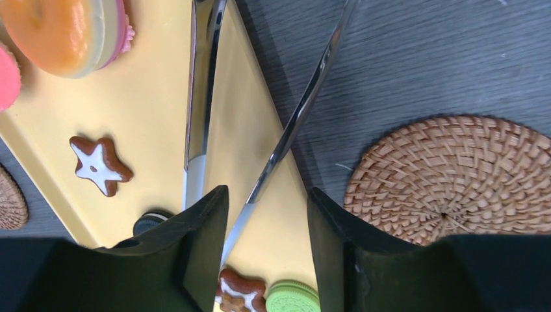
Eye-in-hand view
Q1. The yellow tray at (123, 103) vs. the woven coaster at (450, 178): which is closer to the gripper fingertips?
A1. the woven coaster

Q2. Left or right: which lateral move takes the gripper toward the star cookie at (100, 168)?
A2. left

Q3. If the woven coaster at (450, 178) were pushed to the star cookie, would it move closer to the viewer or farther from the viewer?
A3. farther

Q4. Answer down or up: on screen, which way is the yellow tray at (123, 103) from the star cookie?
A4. up

